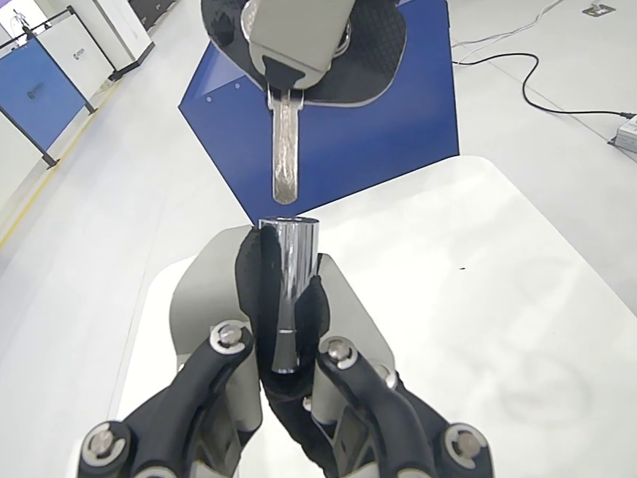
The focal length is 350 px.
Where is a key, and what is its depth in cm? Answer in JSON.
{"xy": [284, 157], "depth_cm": 10.7}
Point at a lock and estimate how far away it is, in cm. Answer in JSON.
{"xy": [284, 329], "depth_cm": 10.8}
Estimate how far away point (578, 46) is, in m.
1.626
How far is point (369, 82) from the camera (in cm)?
10.3
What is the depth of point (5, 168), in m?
3.331
